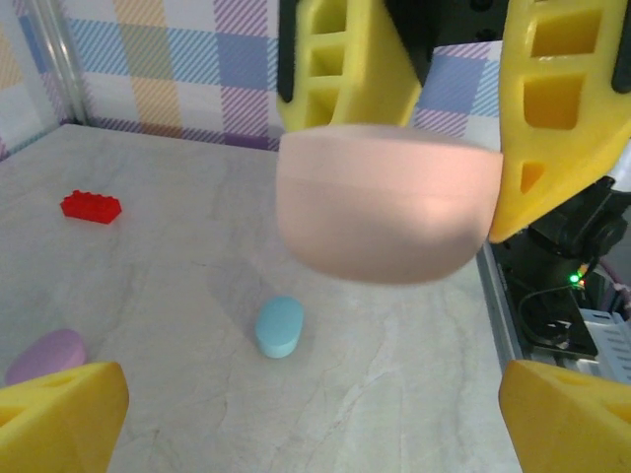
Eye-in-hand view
### Give me the depth of point (287, 177). I need it in cm. Answer in a sentence.
The estimated depth of point (287, 177) from the camera is 7.0cm.

### Which would the camera see as farther away: point (120, 392) or point (323, 395)? Answer in a sentence.
Depth comparison of point (120, 392) and point (323, 395): the farther is point (323, 395).

### Between point (93, 93) and point (436, 62), which is further from where the shot was taken? Answer in a sentence.
In this photo, of point (436, 62) and point (93, 93), the more distant one is point (93, 93).

### Is point (235, 107) set back farther from the camera than point (338, 341)? Answer yes or no.
yes

